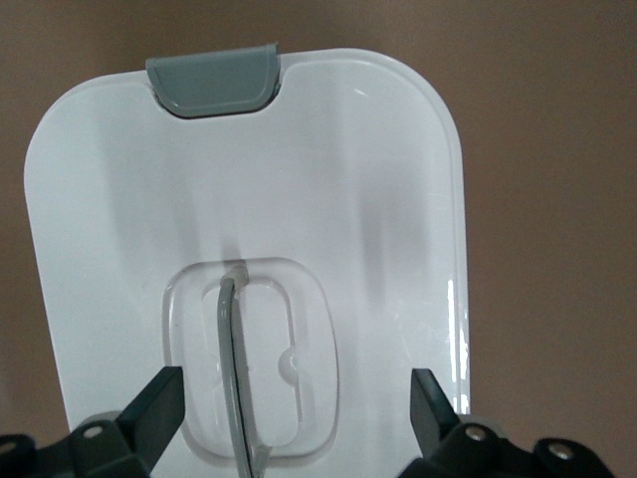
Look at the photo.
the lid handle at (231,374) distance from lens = 7.8 in
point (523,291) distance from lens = 13.7 in
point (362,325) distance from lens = 8.0 in
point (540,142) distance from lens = 13.0 in
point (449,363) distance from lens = 8.0 in
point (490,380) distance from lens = 14.3 in
